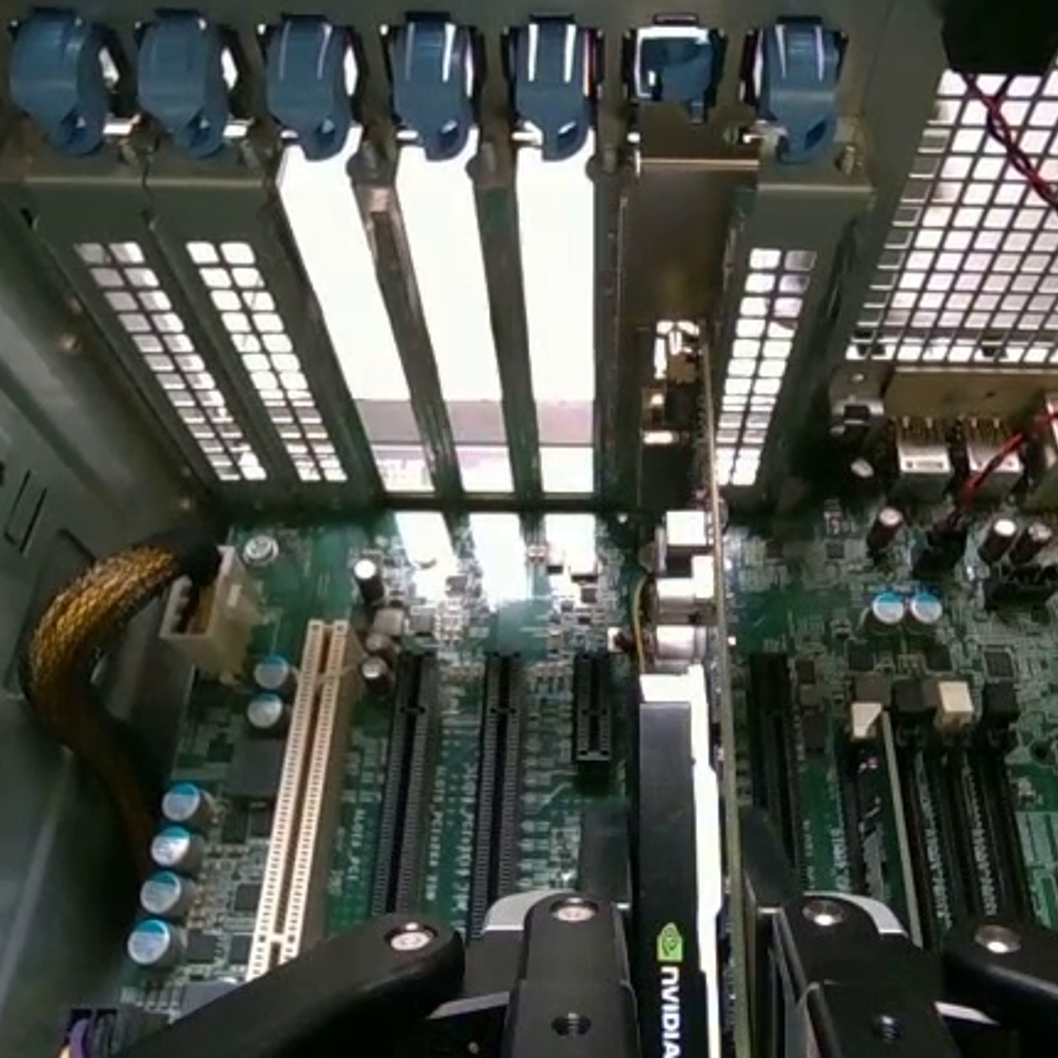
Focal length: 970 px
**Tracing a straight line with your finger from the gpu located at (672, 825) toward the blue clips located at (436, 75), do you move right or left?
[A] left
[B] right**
A

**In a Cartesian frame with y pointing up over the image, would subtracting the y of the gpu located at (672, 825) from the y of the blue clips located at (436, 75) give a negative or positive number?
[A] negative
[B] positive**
B

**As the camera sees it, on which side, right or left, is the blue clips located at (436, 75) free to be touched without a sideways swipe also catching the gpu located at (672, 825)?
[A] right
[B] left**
B

